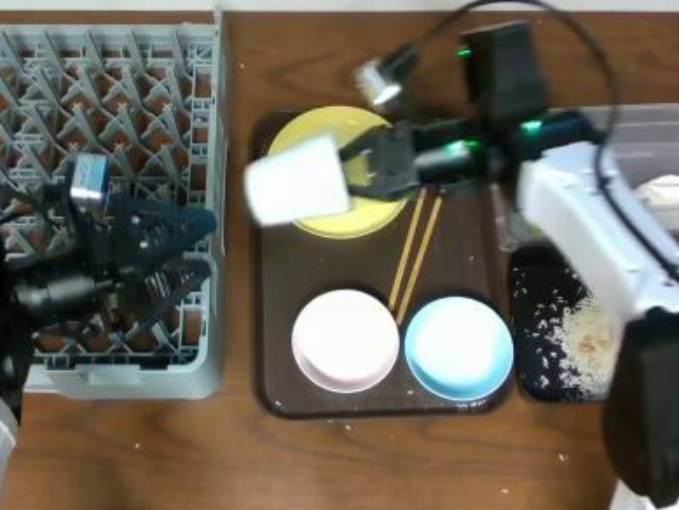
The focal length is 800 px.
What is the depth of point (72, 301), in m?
0.60
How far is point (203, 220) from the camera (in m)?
0.60
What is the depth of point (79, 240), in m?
0.58
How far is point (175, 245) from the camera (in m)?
0.58
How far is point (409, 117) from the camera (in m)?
0.69
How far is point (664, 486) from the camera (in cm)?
50.3
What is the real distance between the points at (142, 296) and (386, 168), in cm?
24.5
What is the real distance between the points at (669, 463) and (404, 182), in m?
0.31
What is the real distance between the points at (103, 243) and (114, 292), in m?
0.07
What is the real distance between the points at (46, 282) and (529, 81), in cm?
42.5
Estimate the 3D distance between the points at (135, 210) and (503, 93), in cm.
32.2
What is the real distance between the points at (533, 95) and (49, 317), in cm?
43.4
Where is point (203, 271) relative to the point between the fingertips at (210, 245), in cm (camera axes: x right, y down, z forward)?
-1.0, 2.0, 3.9
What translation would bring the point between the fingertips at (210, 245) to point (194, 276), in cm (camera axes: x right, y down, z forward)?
-1.7, 2.5, 3.6
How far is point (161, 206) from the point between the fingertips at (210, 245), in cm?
6.7
